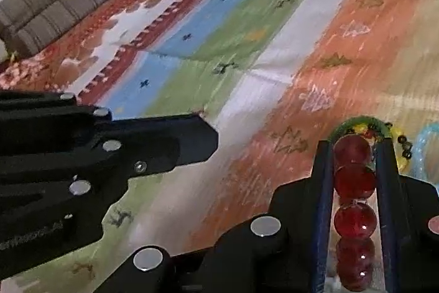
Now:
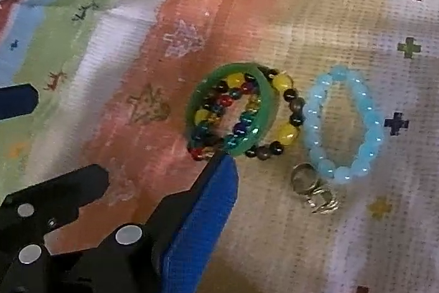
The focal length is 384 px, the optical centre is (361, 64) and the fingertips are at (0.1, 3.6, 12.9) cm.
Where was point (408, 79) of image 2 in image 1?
out of view
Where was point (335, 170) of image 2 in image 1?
[433, 186]
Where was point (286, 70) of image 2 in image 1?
[398, 123]
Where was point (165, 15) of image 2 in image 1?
[299, 80]
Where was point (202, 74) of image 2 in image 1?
[333, 123]
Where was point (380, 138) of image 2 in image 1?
out of view
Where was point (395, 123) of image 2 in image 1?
out of view
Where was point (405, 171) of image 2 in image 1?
out of view
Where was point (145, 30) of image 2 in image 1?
[282, 89]
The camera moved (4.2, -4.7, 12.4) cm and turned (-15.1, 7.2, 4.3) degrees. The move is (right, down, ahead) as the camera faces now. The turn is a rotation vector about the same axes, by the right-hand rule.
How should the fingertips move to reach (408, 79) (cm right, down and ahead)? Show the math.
In image 1: out of view, so can't triangulate
Depth by eye ≈ 24.8 cm
Right of the camera = (x - centre x) × depth / focal length = (408 - 361) × 24.8 / 384 = 3.0 cm
Down from the camera = (y - centre y) × depth / focal length = (79 - 64) × 24.8 / 384 = 1.0 cm
Offset = (right, down, depth) - fingertips = (3.0, 1.0, 24.8) - (0.1, 3.6, 12.9) = (2.9, -2.6, 11.9) cm
Between the fingers? no
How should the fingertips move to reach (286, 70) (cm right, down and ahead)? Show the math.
In image 1: (398, 123)
Lens distortion: small
Without the rotation = (398, 123) rotated by (15.1, -7.2, -4.3) degrees = (350, 20)
Parallax in x = 350 - 286 = 64 px
Pixels from centre = 350 - 361 = -11 px
Depth = (focal length × move right - pixels from centre × move ahead) / parallax = (384 × 4.2 - (-11) × 12.4) / 64 = (1612.8 - (-136.4)) / 64 = 1749.2 / 64 = 27.3 cm
Right of the camera = (x - centre x) × depth / focal length = (286 - 361) × 27.3 / 384 = -5.3 cm
Down from the camera = (y - centre y) × depth / focal length = (70 - 64) × 27.3 / 384 = 0.4 cm
Offset = (right, down, depth) - fingertips = (-5.3, 0.4, 27.3) - (0.1, 3.6, 12.9) = (-5.4, -3.2, 14.4) cm
Between the fingers? no
